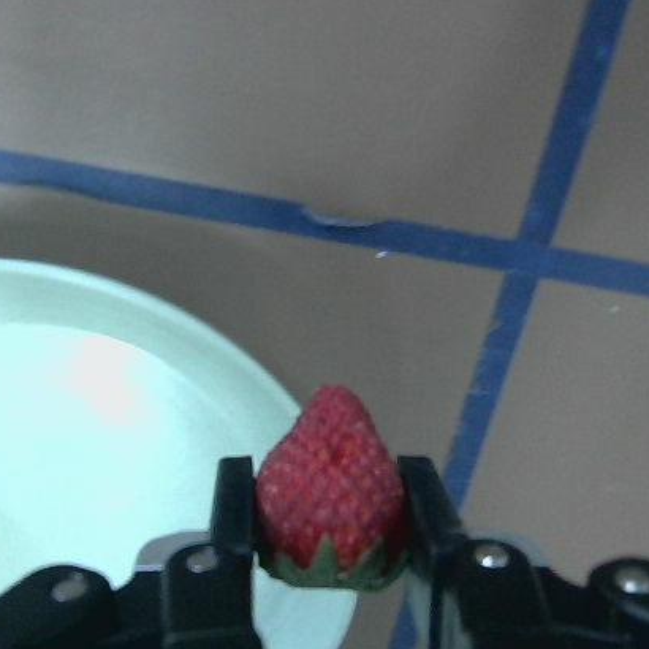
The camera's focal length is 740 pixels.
In reality, the strawberry @ <333, 518> is 2.8 centimeters wide.
Taking its longest dimension, the strawberry @ <333, 518> measures about 3.9 centimeters.
As the crow flies, the strawberry @ <333, 518> to the plate @ <73, 399> is 11.8 centimeters.
